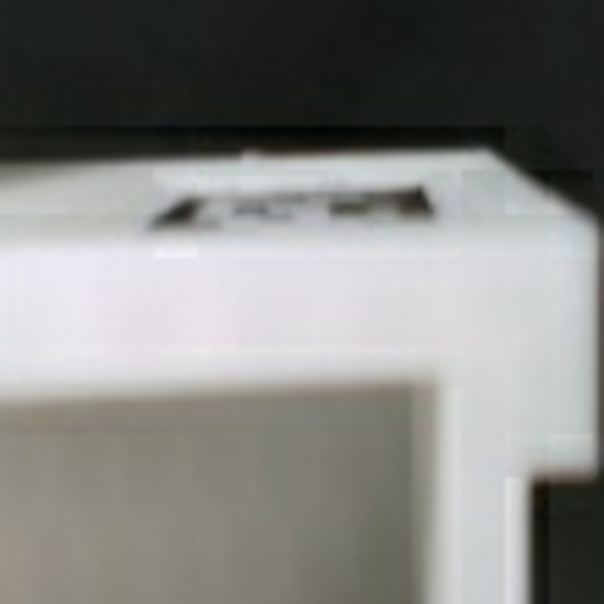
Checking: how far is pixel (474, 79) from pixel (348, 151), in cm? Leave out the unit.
2.0
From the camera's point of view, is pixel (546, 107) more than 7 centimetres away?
Yes
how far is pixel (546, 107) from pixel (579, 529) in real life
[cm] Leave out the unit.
4.0
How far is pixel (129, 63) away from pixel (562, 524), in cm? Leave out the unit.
8.0
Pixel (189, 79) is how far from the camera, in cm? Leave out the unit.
13.2
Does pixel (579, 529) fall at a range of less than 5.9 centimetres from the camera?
No
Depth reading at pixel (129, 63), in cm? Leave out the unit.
13.2
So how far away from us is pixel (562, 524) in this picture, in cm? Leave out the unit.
13.9
